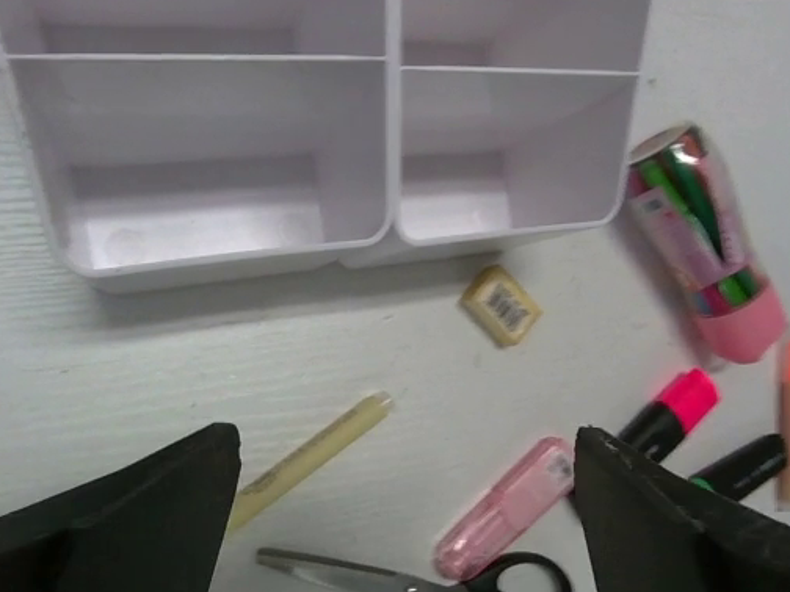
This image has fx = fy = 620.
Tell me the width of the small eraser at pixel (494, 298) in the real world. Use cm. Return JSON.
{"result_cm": 3.6}

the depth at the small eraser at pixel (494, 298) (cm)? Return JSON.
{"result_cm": 28.2}

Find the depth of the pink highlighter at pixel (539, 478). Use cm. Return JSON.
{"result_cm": 29.4}

